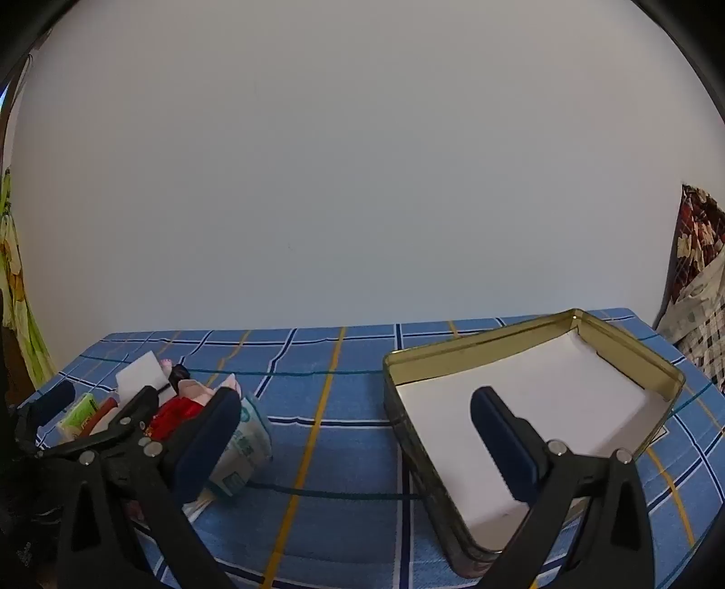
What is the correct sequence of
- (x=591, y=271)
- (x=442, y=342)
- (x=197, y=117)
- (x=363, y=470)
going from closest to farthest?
(x=363, y=470), (x=442, y=342), (x=197, y=117), (x=591, y=271)

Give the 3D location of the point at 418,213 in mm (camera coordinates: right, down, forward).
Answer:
(90, -133, 366)

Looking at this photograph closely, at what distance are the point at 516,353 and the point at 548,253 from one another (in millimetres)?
190

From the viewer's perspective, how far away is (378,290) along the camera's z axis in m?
0.42

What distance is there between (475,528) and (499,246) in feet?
1.20

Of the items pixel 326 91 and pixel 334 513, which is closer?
pixel 334 513

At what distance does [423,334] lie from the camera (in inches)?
15.49

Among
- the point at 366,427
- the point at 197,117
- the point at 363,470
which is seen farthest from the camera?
the point at 197,117

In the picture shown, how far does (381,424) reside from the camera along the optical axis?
0.814 feet

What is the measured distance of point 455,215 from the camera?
14.24 inches

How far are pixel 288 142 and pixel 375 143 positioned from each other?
0.12 m

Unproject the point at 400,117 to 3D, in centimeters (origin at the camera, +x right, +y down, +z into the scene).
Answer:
(6.4, -26.0, 31.2)

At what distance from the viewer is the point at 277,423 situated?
25.8cm

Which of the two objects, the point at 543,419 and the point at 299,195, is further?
the point at 299,195

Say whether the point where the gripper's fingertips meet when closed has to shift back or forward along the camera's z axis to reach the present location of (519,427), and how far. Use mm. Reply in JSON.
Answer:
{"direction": "back", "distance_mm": 54}

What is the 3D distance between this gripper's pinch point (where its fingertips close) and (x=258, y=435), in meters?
0.11

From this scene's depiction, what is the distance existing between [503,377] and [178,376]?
38.9 cm

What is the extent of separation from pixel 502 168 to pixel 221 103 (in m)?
0.43

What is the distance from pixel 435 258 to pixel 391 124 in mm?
202

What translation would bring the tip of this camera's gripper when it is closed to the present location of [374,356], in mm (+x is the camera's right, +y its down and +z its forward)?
(27, 24, 227)

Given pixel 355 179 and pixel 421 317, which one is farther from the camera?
pixel 421 317

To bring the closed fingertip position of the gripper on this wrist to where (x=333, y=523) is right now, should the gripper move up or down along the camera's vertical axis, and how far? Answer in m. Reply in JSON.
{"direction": "down", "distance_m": 0.114}

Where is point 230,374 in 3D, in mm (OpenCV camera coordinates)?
(-158, 85, 332)

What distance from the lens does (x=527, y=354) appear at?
0.994 ft

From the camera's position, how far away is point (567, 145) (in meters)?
0.29

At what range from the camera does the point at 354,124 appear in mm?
323

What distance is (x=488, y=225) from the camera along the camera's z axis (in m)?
0.36
